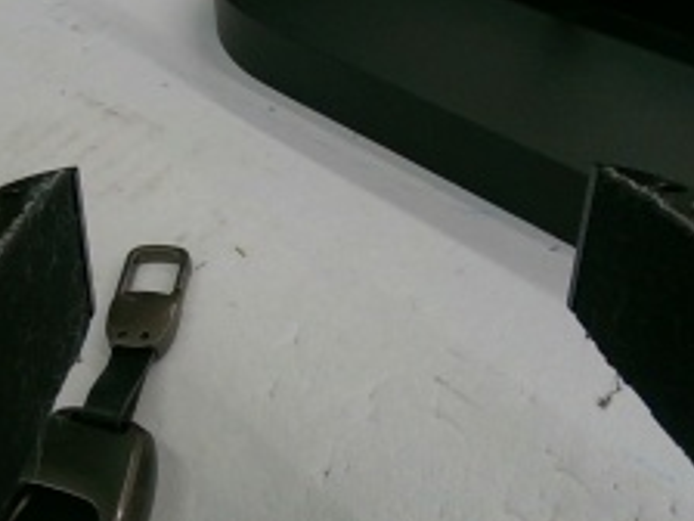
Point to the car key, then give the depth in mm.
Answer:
(69, 491), 152 mm

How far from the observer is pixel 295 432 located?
18.2 cm

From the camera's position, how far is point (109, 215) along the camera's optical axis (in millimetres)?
231

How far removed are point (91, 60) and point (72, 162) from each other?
0.072 m

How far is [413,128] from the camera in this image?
0.820 feet

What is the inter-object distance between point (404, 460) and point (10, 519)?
0.322 ft

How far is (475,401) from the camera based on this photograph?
19.3cm

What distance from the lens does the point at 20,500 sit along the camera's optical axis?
0.154m

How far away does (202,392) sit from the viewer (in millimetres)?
188

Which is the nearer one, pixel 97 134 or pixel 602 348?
pixel 602 348

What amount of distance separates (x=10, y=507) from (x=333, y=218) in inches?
5.24

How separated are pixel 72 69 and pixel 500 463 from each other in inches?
9.40

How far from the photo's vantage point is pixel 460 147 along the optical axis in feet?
0.792

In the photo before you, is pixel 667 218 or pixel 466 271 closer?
pixel 667 218

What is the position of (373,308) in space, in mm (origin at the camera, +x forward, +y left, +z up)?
(212, -8, -15)

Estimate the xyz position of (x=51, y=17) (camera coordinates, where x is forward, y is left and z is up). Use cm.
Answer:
(31.7, 14.7, 12.1)

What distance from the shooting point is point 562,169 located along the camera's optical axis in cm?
22.2

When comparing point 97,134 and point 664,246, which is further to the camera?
point 97,134
